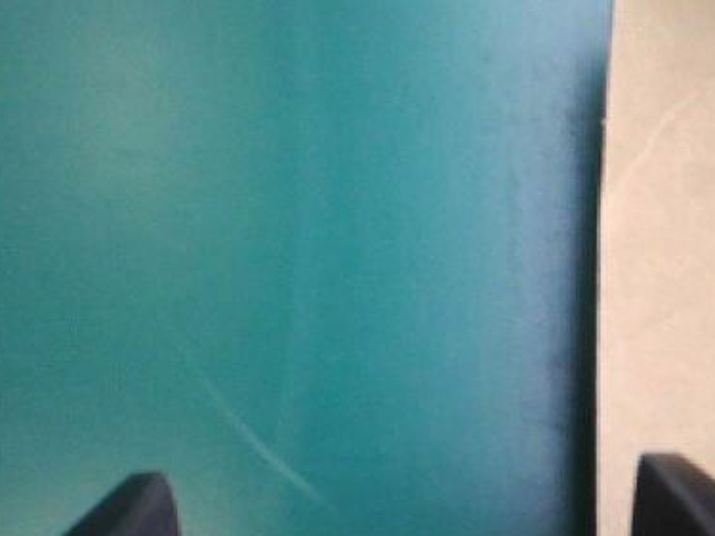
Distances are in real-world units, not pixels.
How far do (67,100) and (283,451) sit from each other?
147 mm

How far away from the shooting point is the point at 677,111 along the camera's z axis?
0.30m

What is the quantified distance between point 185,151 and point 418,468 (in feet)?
0.43

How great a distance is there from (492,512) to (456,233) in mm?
87

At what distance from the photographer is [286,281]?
30.1cm

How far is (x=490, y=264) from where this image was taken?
293mm

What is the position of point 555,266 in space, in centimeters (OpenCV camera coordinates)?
(6.1, -0.1, 29.0)

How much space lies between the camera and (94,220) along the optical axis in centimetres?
31.9

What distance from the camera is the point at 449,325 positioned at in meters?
0.29

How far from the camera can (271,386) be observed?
0.956 feet

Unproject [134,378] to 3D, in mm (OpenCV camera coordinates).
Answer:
(-70, 35, 299)

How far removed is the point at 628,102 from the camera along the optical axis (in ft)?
0.99

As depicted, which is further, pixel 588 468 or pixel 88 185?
pixel 88 185

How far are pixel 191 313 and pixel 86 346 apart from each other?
0.04 m

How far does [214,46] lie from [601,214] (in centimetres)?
14.6

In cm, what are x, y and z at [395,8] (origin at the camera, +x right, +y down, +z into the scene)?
(1.3, -9.0, 32.7)

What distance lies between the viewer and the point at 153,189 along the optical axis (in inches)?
12.57

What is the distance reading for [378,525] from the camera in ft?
0.90

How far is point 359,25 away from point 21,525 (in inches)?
7.66
